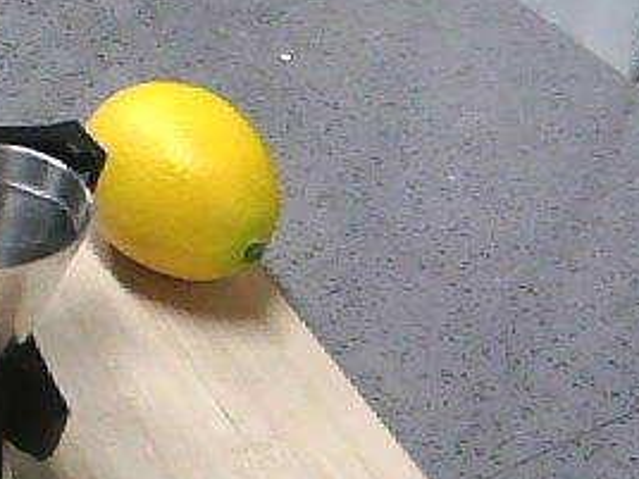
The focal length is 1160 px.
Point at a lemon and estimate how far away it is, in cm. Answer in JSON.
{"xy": [184, 194], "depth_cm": 39.8}
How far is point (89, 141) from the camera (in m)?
0.348
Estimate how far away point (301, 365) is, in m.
0.413
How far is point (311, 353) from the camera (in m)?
0.419
